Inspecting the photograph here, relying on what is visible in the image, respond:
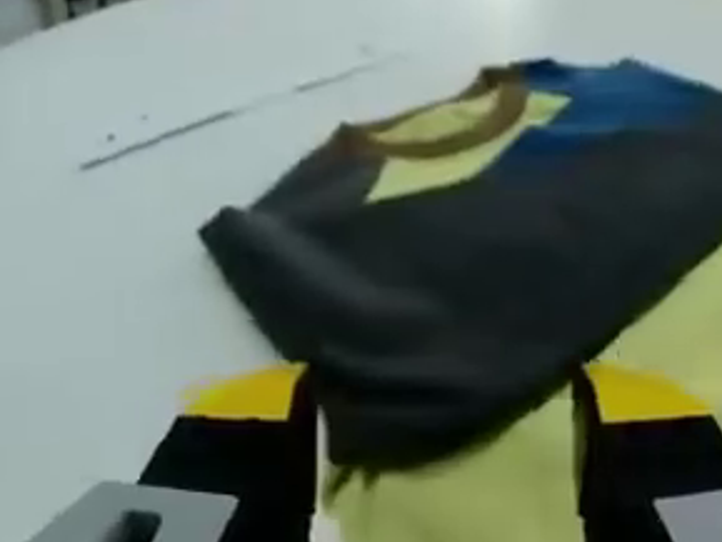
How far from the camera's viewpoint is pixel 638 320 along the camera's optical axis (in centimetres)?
18.6

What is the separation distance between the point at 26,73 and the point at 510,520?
756 mm

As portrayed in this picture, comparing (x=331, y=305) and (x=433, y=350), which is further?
(x=331, y=305)

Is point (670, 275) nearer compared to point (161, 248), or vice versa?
point (670, 275)

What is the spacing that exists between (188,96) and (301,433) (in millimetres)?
395

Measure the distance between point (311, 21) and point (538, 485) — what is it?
523mm

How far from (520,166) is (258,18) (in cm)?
44.0

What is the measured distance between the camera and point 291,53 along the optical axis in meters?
0.46

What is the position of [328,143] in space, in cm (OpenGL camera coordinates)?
(-2.1, 7.8, -32.3)

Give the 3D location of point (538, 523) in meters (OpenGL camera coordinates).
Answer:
(0.049, -0.079, -0.141)

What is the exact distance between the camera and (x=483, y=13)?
1.586 ft

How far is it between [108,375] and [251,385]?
138 mm

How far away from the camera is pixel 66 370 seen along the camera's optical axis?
0.22 m

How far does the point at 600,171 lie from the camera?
0.26 meters

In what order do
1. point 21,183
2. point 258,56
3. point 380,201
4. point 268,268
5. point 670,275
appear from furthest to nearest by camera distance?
point 258,56
point 21,183
point 380,201
point 268,268
point 670,275

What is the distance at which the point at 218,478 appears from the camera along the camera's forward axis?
8.3cm

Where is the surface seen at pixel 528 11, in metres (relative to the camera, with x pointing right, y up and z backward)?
(0.170, 0.265, -0.479)

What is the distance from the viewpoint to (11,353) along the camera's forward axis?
0.23 m

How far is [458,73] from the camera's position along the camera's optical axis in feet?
1.26

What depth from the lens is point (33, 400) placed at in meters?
0.21

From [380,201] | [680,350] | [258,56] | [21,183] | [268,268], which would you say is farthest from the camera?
[258,56]

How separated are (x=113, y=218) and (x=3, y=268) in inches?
3.31

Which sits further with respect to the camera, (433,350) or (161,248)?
(161,248)
